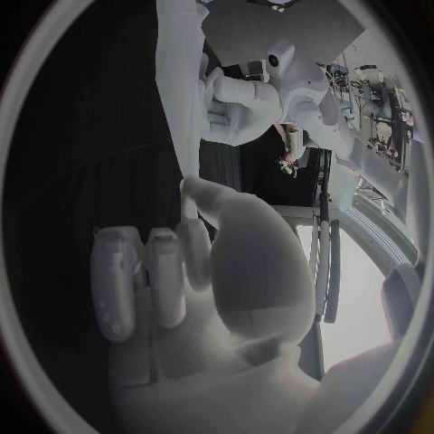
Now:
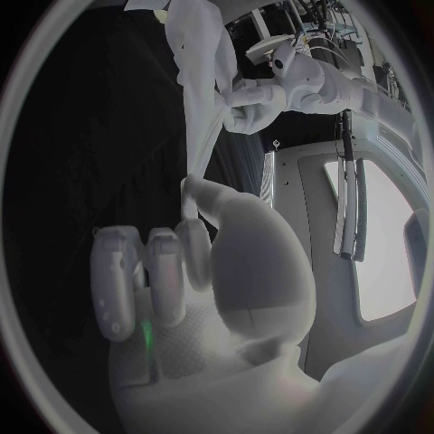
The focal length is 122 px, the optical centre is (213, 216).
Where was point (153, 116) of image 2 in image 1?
[141, 115]
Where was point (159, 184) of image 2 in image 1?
[123, 186]
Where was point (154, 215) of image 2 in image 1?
[107, 216]
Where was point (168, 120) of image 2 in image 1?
[154, 128]
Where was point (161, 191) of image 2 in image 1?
[123, 194]
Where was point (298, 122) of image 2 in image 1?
[278, 183]
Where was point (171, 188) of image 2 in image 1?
[135, 196]
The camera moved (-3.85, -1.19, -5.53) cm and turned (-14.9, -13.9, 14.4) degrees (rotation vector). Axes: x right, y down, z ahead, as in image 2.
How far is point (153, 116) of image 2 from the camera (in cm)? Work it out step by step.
In image 1: (141, 115)
Lens distortion: too large to triangulate
Depth ≈ 44.9 cm
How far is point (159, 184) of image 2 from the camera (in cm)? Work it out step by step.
In image 1: (123, 186)
Lens distortion: too large to triangulate
Depth ≈ 49.3 cm
